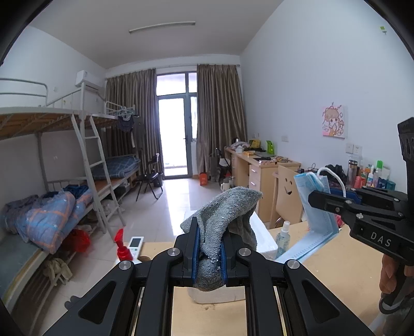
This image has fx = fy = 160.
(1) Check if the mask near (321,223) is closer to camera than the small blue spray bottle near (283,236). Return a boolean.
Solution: True
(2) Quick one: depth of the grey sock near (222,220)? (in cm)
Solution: Its depth is about 9.3 cm.
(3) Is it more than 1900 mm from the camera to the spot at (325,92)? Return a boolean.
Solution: False
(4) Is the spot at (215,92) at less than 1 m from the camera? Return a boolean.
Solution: False
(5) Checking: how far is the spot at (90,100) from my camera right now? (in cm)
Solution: Somewhere near 243.8 cm.
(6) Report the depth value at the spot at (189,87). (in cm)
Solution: 331.7 cm from the camera.
